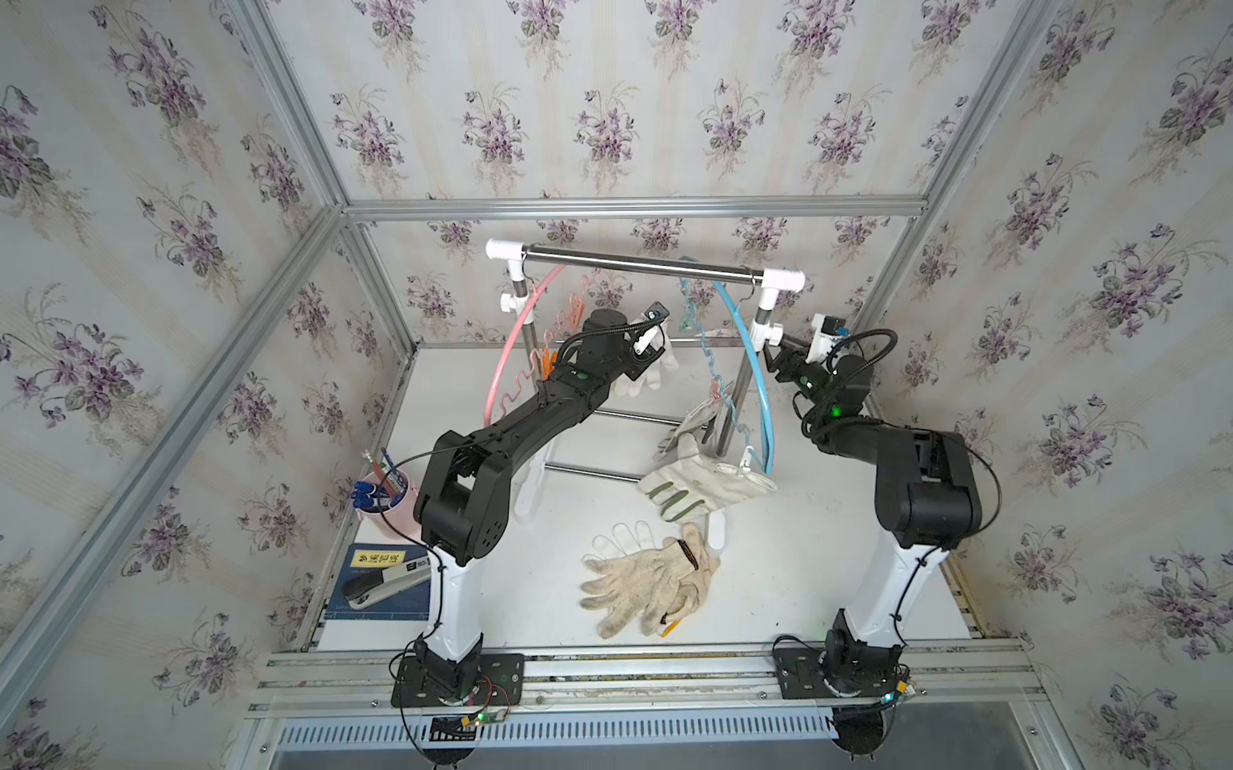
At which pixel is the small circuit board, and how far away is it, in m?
(464, 729), 0.732 m
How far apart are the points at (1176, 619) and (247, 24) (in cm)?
150.8
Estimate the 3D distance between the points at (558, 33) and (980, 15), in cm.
68.0
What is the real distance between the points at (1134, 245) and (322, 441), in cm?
135.3
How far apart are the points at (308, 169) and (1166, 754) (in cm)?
155.0
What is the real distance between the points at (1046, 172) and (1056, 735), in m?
0.872
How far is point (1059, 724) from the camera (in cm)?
72.2
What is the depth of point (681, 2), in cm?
74.6
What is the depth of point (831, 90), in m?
0.838
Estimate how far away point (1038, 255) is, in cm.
76.8
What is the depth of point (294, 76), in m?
0.784
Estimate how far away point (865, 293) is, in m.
1.173
